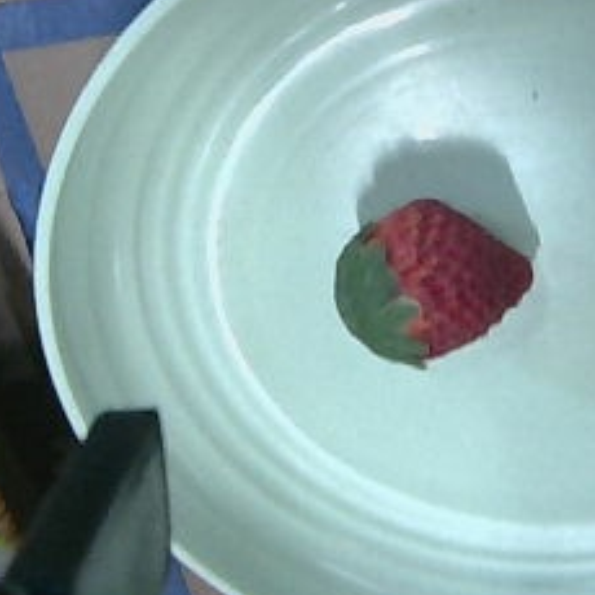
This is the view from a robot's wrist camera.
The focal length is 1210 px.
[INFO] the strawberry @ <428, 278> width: 3.2 centimeters
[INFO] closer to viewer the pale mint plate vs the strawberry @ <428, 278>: the strawberry
